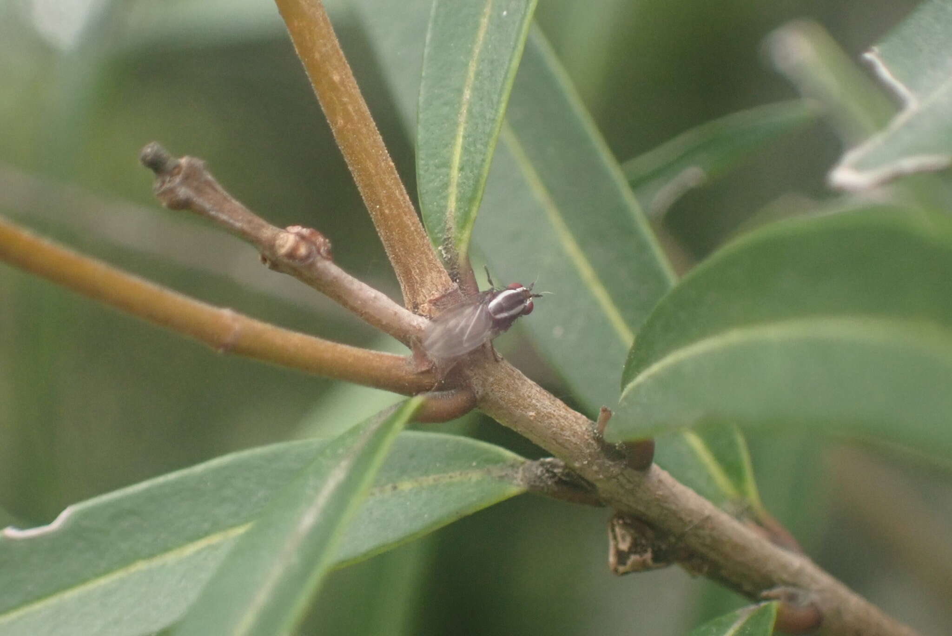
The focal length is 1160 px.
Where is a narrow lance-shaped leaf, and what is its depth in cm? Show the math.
Location: (709, 151)
Edges: (633, 189), (808, 102)
Span in pixels = √((808 - 633)² + (189 - 102)²) = 195 px
Real span ≈ 1.7 cm
Depth = focal length · real span / span in pixels = 1160 · 1.7 / 195 = 10.1 cm
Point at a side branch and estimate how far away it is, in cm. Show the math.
Location: (276, 242)
Edges: (142, 153), (416, 333)
Span in pixels = √((416 - 142)² + (333 - 153)²) = 328 px
Real span ≈ 1.7 cm
Depth = focal length · real span / span in pixels = 1160 · 1.7 / 328 = 6.0 cm
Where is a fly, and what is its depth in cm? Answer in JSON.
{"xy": [476, 321], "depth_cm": 6.3}
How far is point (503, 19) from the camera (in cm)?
7.0
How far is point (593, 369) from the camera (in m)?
0.08
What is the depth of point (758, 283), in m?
0.05
